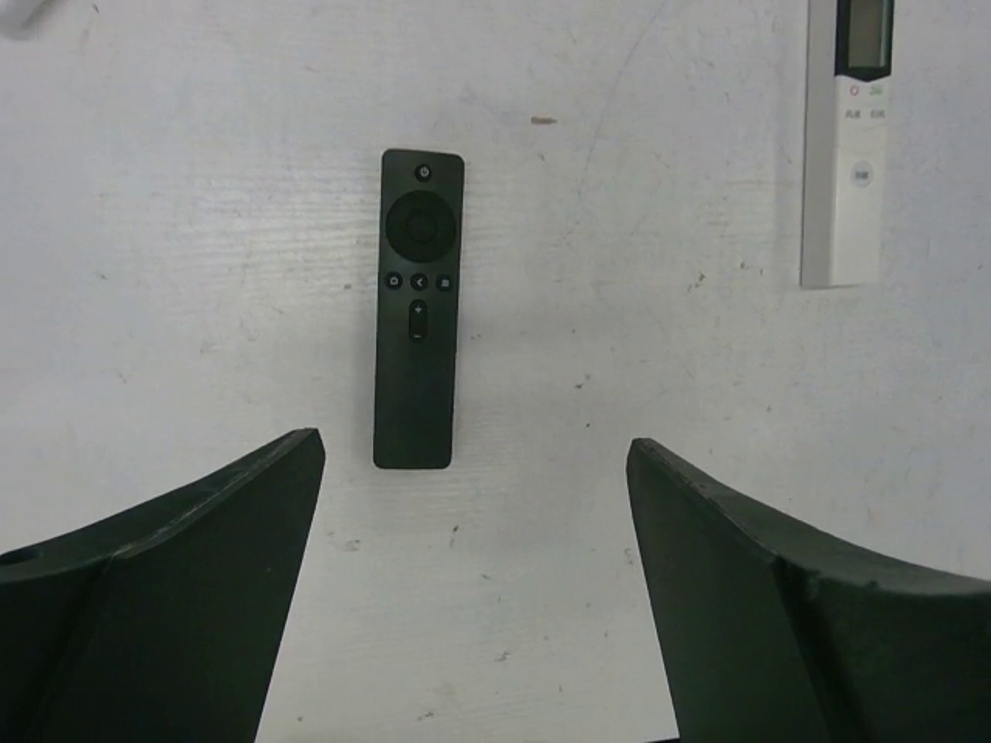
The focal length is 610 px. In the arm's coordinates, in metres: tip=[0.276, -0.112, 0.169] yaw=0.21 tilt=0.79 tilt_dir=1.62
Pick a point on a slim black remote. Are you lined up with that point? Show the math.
Slim black remote: at (415, 328)
Where the gripper would land if lowered vertically: (437, 380)
Gap right in the picture ≈ -0.010 m
Gap up in the picture ≈ 0.025 m
Picture right, in the arm's axes = (cos(yaw), sin(yaw)) = (cos(0.21), sin(0.21)) = (0.978, 0.208)
Picture up, in the arm's axes = (-sin(yaw), cos(yaw)) = (-0.208, 0.978)
Move = gap right × picture right + gap up × picture up = -0.010 × (0.978, 0.208) + 0.025 × (-0.208, 0.978) = (-0.015, 0.022) m
New position = tip + move = (0.276, -0.112) + (-0.015, 0.022) = (0.261, -0.090) m
Length of the move = √((-0.015)² + 0.022²) = 0.027 m
Lined up (within 0.02 m)? 0.027 ≥ 0.02, so no
